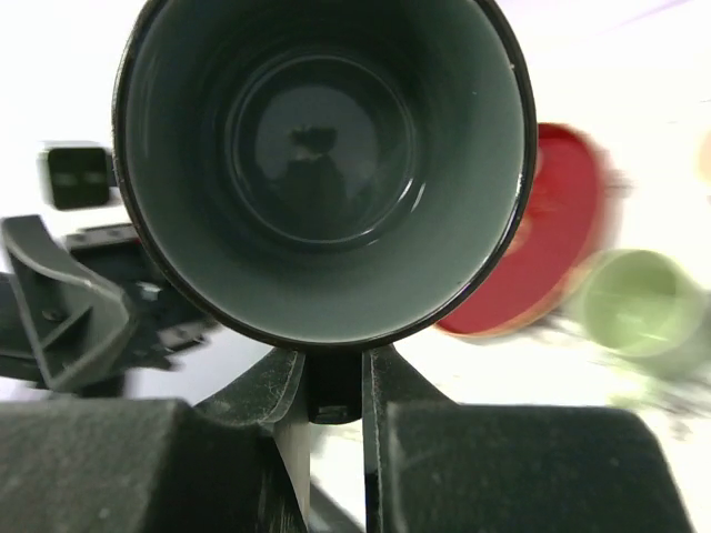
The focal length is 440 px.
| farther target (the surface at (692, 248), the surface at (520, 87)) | the surface at (692, 248) |
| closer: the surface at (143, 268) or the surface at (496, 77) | the surface at (496, 77) |
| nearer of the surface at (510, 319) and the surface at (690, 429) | the surface at (690, 429) |
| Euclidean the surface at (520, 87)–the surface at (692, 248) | 40 cm |
